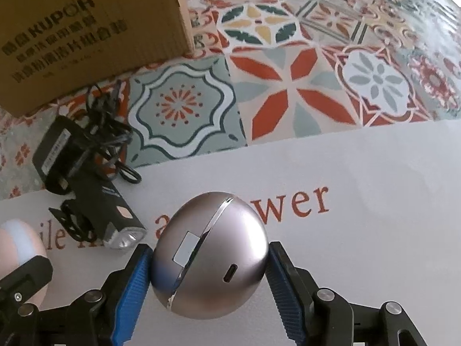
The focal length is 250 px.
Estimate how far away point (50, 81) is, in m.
0.195
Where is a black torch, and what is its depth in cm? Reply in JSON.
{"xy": [107, 218], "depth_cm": 13.6}
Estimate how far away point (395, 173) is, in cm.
14.1
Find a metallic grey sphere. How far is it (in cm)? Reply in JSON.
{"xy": [210, 255], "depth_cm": 10.0}
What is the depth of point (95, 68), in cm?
19.8
